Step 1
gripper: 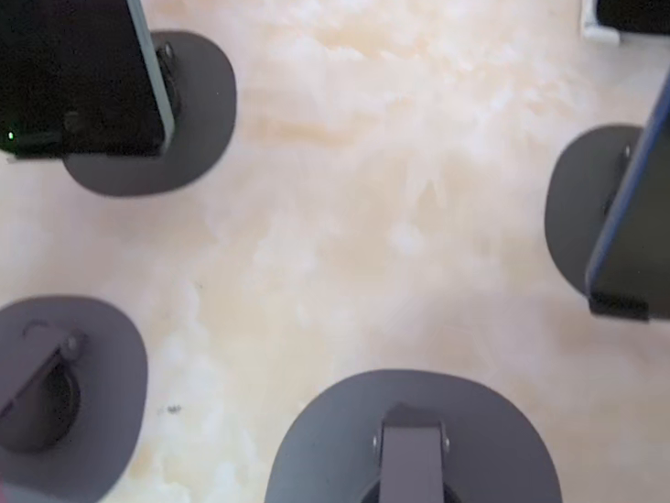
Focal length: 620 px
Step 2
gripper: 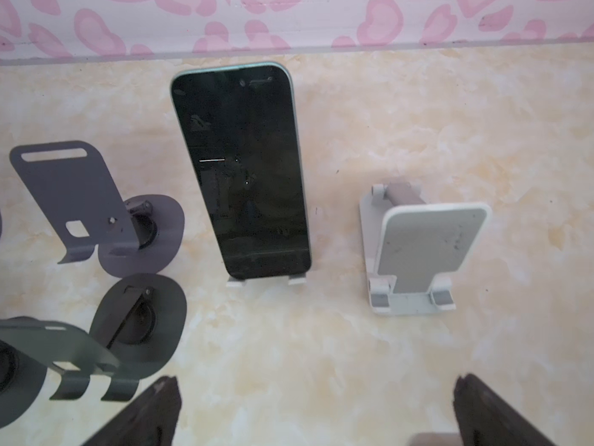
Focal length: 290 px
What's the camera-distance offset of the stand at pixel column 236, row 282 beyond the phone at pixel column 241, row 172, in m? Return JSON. {"estimate_m": 0.047}
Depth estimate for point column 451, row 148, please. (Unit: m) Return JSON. {"estimate_m": 0.297}
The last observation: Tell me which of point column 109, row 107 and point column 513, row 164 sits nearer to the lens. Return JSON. {"estimate": "point column 513, row 164"}
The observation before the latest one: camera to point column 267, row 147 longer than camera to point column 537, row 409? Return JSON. {"estimate": true}
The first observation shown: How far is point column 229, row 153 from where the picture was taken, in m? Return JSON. {"estimate_m": 0.288}
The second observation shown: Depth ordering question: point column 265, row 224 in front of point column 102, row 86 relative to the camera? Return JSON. {"estimate": true}
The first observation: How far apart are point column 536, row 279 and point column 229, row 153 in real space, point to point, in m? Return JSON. {"estimate_m": 0.147}
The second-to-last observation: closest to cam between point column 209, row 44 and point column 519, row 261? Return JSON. {"estimate": "point column 519, row 261"}
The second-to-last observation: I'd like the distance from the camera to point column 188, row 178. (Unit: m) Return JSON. {"estimate_m": 0.287}
